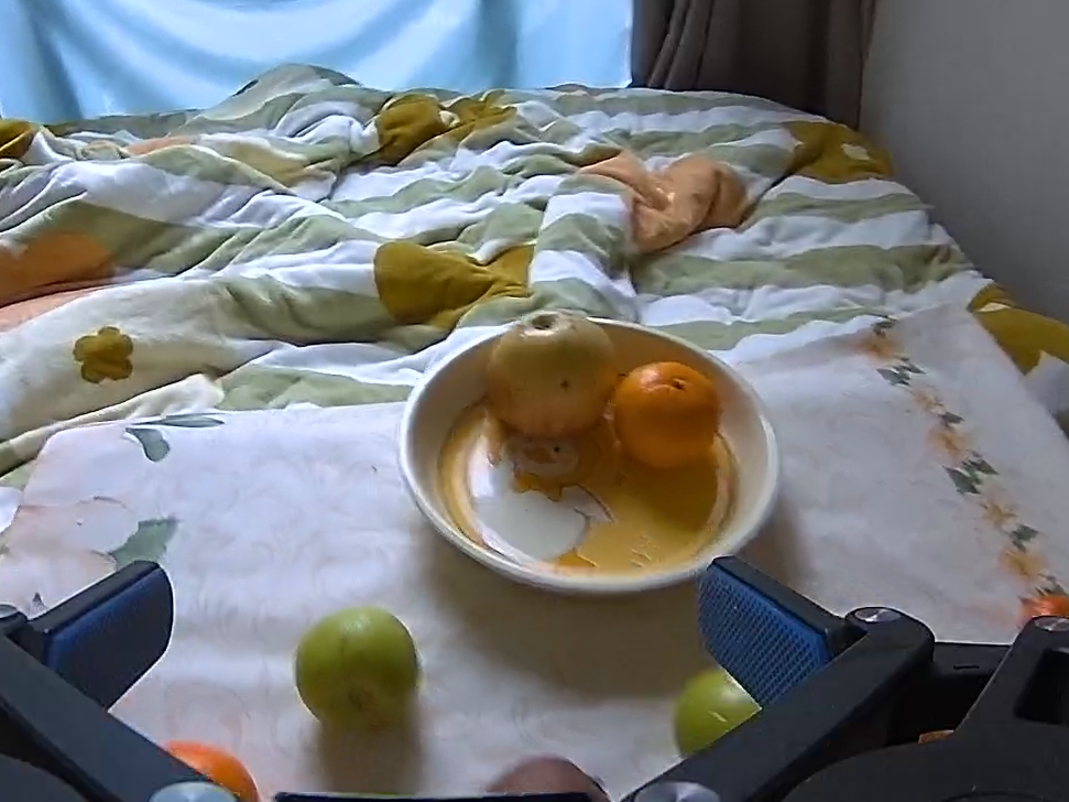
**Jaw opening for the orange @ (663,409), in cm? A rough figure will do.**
5

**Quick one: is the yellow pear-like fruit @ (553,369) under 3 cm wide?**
no

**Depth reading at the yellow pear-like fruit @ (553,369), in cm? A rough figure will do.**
42

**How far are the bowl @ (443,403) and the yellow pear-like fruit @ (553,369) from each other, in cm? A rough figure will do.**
7

